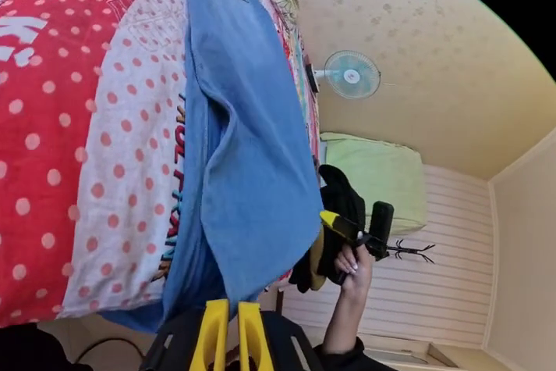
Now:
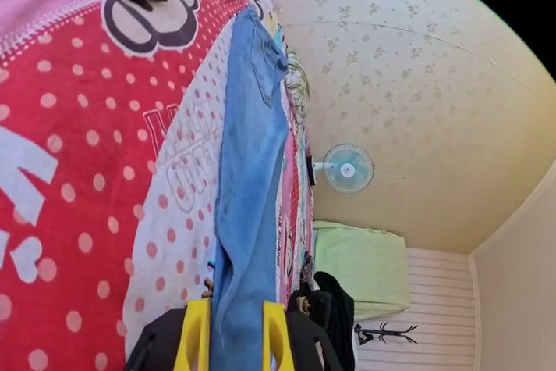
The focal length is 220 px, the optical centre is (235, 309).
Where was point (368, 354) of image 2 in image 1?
[384, 271]
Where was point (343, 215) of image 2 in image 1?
[353, 126]
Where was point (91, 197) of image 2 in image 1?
[69, 36]
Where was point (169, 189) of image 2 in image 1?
[132, 36]
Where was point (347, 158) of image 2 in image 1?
[350, 64]
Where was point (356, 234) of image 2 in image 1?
[368, 147]
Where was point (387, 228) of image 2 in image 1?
[401, 141]
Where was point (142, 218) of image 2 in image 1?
[107, 49]
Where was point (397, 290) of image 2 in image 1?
[413, 206]
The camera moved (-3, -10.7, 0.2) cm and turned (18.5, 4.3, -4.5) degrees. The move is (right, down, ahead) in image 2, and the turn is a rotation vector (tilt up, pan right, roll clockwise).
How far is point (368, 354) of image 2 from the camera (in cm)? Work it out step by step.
Match in image 1: (384, 271)
Lens distortion: too large to triangulate
Depth ≈ 232.0 cm
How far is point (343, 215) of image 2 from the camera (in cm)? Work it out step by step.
Match in image 1: (353, 126)
Lens distortion: too large to triangulate
Depth ≈ 213.6 cm
